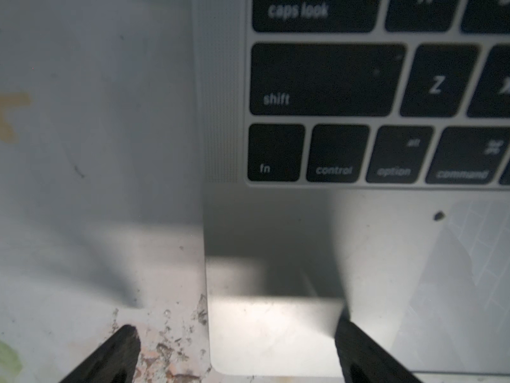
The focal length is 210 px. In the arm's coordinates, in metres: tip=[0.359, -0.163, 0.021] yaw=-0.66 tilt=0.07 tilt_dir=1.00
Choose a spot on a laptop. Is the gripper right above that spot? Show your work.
Laptop: at (375, 109)
Where the gripper would land: (237, 319)
Offset right in the picture ≈ 0.040 m
Offset up in the picture ≈ 0.083 m
Picture right, in the arm's axes = (cos(yaw), sin(yaw)) = (cos(-0.66), sin(-0.66)) = (0.790, -0.613)
Picture up, in the arm's axes = (-sin(yaw), cos(yaw)) = (0.613, 0.790)
Move = offset right · picture right + offset up · picture up = 0.040 · (0.790, -0.613) + 0.083 · (0.613, 0.790) = (0.082, 0.041) m
Target = tip + move = (0.359, -0.163) + (0.082, 0.041) = (0.441, -0.122) m
Length of the move = √(0.082² + 0.041²) = 0.092 m
Lined up (within 0.02 m)? 0.092 ≥ 0.02, so no
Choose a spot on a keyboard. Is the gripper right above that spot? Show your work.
Keyboard: at (400, 93)
Where the gripper would land: (237, 319)
Offset right in the picture ≈ 0.047 m
Offset up in the picture ≈ 0.087 m
Picture right, in the arm's axes = (cos(yaw), sin(yaw)) = (cos(-0.66), sin(-0.66)) = (0.790, -0.613)
Picture up, in the arm's axes = (-sin(yaw), cos(yaw)) = (0.613, 0.790)
Move = offset right · picture right + offset up · picture up = 0.047 · (0.790, -0.613) + 0.087 · (0.613, 0.790) = (0.090, 0.040) m
Target = tip + move = (0.359, -0.163) + (0.090, 0.040) = (0.449, -0.123) m
Length of the move = √(0.090² + 0.040²) = 0.098 m
Lined up (within 0.02 m)? 0.098 ≥ 0.02, so no
